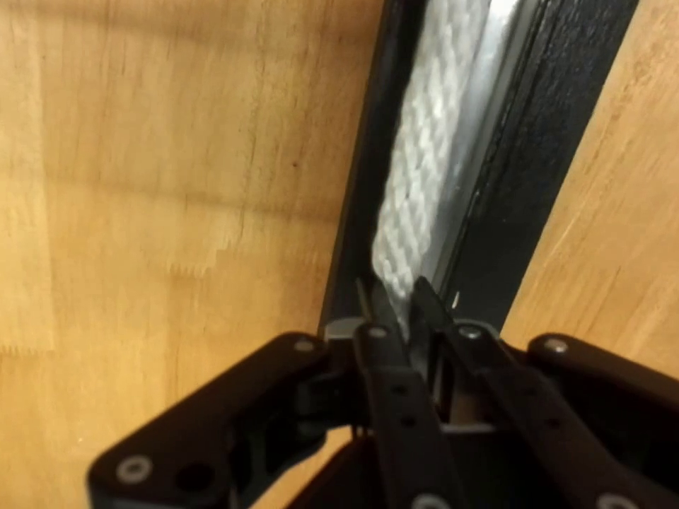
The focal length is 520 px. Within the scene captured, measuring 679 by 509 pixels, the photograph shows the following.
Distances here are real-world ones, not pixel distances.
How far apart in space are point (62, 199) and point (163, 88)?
6.9 centimetres

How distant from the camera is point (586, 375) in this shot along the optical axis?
0.114 m

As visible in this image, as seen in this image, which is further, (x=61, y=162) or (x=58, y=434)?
(x=58, y=434)

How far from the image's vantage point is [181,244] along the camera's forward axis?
23.7cm

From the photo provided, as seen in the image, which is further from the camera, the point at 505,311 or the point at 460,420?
the point at 505,311

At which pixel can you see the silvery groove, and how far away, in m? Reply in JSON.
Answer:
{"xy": [473, 134], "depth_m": 0.161}

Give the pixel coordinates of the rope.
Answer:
(419, 162)

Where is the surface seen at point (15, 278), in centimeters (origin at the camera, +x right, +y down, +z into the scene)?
(-15.5, 1.1, 23.8)

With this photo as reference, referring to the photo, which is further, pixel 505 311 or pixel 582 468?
pixel 505 311

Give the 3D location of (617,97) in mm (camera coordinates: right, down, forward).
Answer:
(111, -63, 218)

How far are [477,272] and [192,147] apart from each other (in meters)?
0.125

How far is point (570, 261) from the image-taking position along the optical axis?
255 mm

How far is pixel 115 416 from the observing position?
0.937ft

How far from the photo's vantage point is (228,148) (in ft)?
0.710

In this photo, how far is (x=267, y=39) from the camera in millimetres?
197

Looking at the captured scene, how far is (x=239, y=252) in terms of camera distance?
0.790 ft

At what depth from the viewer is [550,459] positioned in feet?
0.263

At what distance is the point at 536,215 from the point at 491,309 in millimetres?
38

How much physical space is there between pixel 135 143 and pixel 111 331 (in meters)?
0.102
